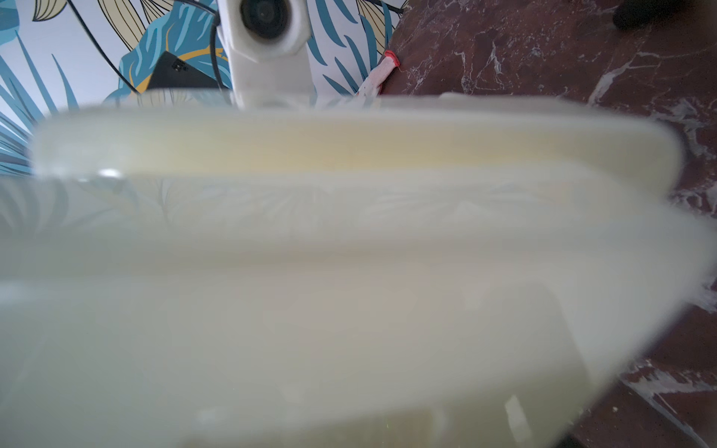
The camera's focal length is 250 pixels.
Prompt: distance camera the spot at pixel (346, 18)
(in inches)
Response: The depth is 23.5 inches.

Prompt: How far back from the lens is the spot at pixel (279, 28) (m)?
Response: I'd estimate 0.109 metres.

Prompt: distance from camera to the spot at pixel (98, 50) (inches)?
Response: 19.1 inches, roughly.

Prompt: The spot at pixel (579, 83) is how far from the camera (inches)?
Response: I'd estimate 10.1 inches.

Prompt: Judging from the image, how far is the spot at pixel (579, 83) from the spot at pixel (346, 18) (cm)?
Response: Approximately 52.6 centimetres.

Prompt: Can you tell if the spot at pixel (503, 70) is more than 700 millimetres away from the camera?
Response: No

